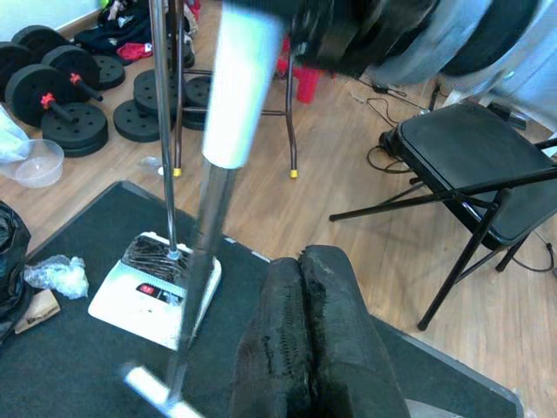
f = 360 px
Question: Depth estimate for the spot at (130, 304), please.
Answer: 0.810 m

Question: Report the point-to-point distance between the spot at (313, 215) and the spot at (262, 209).
Answer: 0.164 m

Question: In terms of depth, which comes first from the camera: the spot at (313, 215) or the spot at (312, 136)?
Answer: the spot at (313, 215)

Question: How far away does the spot at (109, 273) sit from the point where this was shot?
Answer: 0.835 m

Question: Which one is more distant from the lens: the spot at (210, 378) or the spot at (245, 200)?
Answer: the spot at (245, 200)

